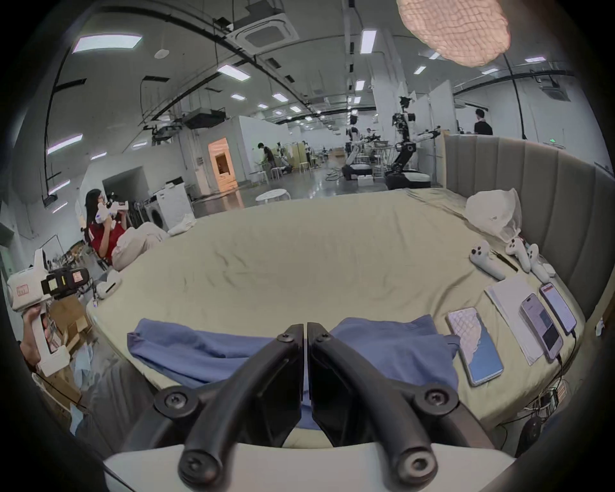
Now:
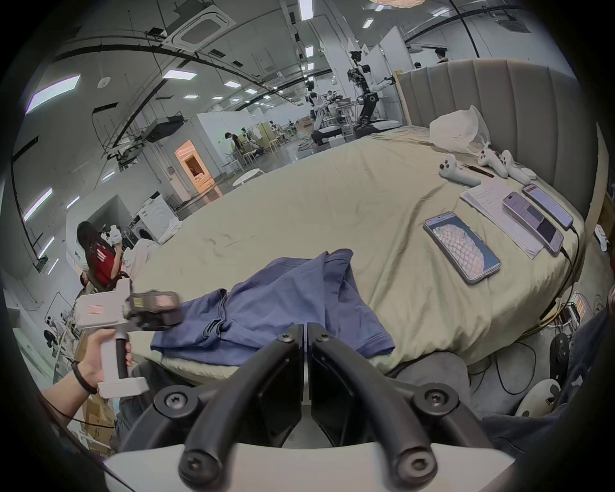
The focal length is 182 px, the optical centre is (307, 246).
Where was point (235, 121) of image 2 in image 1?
[272, 133]
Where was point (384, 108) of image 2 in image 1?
[418, 159]
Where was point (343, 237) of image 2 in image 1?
[366, 310]
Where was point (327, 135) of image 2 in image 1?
[358, 172]
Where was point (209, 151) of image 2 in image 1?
[241, 154]
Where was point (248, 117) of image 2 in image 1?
[286, 132]
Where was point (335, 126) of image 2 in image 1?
[367, 165]
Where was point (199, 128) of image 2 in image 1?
[237, 130]
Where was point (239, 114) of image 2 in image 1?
[278, 127]
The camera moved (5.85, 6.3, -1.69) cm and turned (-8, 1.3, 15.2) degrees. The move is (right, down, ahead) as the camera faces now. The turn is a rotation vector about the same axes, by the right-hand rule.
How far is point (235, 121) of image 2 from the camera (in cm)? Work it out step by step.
In image 1: (272, 133)
Lens distortion: too large to triangulate
Depth ≈ 592.4 cm
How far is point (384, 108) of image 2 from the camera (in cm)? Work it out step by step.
In image 1: (418, 159)
Lens distortion: too large to triangulate
Depth ≈ 304.1 cm
